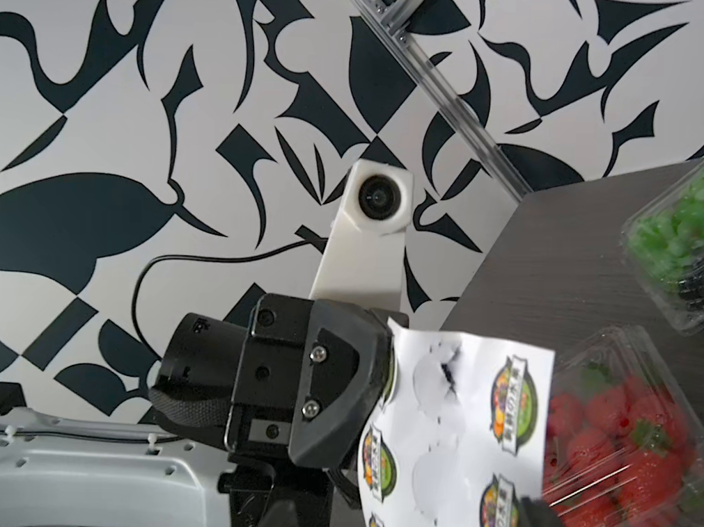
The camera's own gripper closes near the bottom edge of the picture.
Prompt: Is the round labels seen at (x=510, y=396) to your left, gripper-wise?
A: Yes
B: No
Response: B: No

Prompt: How big is the gap between the gripper tips and the white sticker sheet seen at (x=446, y=482)?
A: 2.1 cm
B: 4.4 cm
Response: A: 2.1 cm

Prompt: what depth is the round labels seen at (x=510, y=396) at
A: 4.9 cm
B: 10.1 cm
C: 41.9 cm
D: 20.6 cm
Response: B: 10.1 cm

